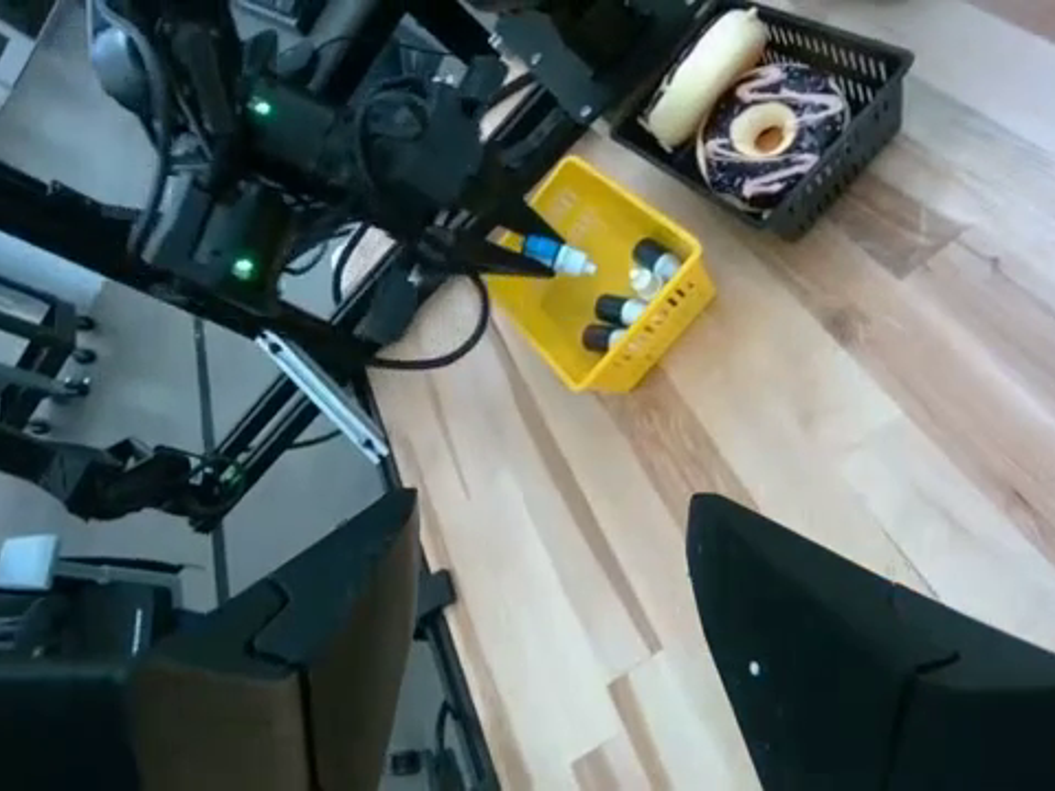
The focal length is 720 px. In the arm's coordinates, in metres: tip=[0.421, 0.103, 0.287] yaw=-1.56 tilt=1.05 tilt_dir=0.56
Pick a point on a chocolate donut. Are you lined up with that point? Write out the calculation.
Chocolate donut: at (768, 130)
Spot straight below the gripper: (983, 680)
Offset right in the image ≈ -0.018 m
Offset up in the image ≈ 0.292 m
Image right, in the arm's axes = (cos(yaw), sin(yaw)) = (cos(-1.56), sin(-1.56)) = (0.011, -1.000)
Image up, in the arm's axes = (-sin(yaw), cos(yaw)) = (1.000, 0.011)
Move = offset right × image right + offset up × image up = -0.018 × (0.011, -1.000) + 0.292 × (1.000, 0.011) = (0.292, 0.021) m
New position = tip + move = (0.421, 0.103) + (0.292, 0.021) = (0.713, 0.124) m
Length of the move = √(0.292² + 0.021²) = 0.293 m
Lined up (within 0.02 m)? 0.293 ≥ 0.02, so no
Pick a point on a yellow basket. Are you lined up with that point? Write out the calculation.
Yellow basket: at (592, 209)
Spot straight below the gripper: (983, 680)
Offset right in the image ≈ -0.152 m
Offset up in the image ≈ 0.327 m
Image right, in the arm's axes = (cos(yaw), sin(yaw)) = (cos(-1.56), sin(-1.56)) = (0.011, -1.000)
Image up, in the arm's axes = (-sin(yaw), cos(yaw)) = (1.000, 0.011)
Move = offset right × image right + offset up × image up = -0.152 × (0.011, -1.000) + 0.327 × (1.000, 0.011) = (0.325, 0.156) m
New position = tip + move = (0.421, 0.103) + (0.325, 0.156) = (0.746, 0.259) m
Length of the move = √(0.325² + 0.156²) = 0.361 m
Lined up (within 0.02 m)? 0.361 ≥ 0.02, so no
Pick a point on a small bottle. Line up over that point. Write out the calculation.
Small bottle: at (616, 308)
Spot straight below the gripper: (983, 680)
Offset right in the image ≈ -0.144 m
Offset up in the image ≈ 0.241 m
Image right, in the arm's axes = (cos(yaw), sin(yaw)) = (cos(-1.56), sin(-1.56)) = (0.011, -1.000)
Image up, in the arm's axes = (-sin(yaw), cos(yaw)) = (1.000, 0.011)
Move = offset right × image right + offset up × image up = -0.144 × (0.011, -1.000) + 0.241 × (1.000, 0.011) = (0.239, 0.147) m
New position = tip + move = (0.421, 0.103) + (0.239, 0.147) = (0.660, 0.250) m
Length of the move = √(0.239² + 0.147²) = 0.281 m
Already lined up (within 0.02 m)? 0.281 ≥ 0.02, so no
